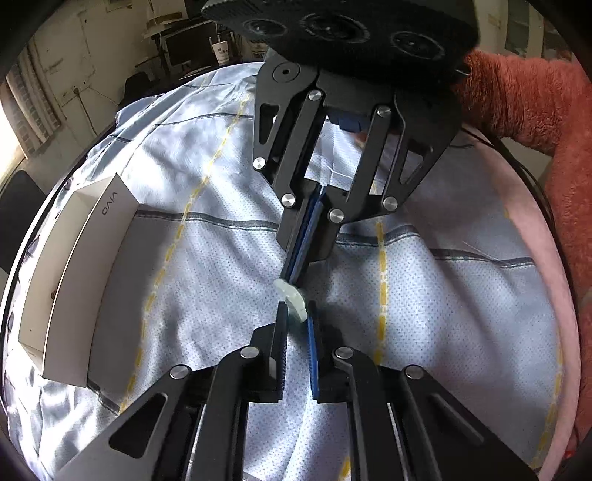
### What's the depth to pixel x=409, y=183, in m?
0.099 metres or so.

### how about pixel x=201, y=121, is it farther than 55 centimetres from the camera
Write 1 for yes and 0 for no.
0

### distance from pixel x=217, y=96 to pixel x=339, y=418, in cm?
Close to 42.3 centimetres.

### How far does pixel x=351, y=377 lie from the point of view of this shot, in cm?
6.6 centimetres, roughly.

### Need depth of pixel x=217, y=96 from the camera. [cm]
29.4 centimetres or so.

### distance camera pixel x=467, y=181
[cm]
Maybe 16.2 centimetres.

